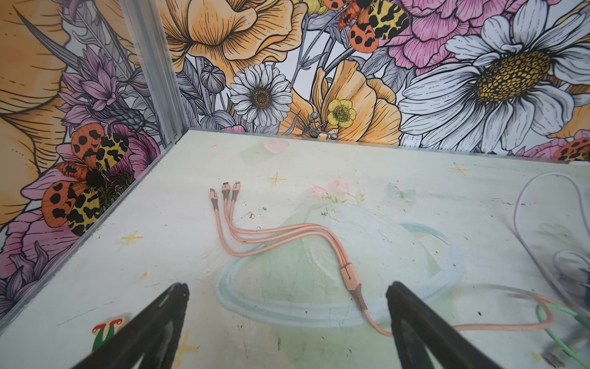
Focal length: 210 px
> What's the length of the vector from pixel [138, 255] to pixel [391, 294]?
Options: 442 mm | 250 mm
250 mm
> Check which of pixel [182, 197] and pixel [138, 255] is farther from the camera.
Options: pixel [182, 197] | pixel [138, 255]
pixel [182, 197]
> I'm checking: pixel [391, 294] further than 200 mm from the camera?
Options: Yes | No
No
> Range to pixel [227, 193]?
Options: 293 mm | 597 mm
293 mm
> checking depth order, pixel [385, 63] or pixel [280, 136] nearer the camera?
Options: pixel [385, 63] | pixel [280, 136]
pixel [385, 63]
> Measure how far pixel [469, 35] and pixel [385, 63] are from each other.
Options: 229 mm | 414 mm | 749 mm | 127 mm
127 mm
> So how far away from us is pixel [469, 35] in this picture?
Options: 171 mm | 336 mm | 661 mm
336 mm
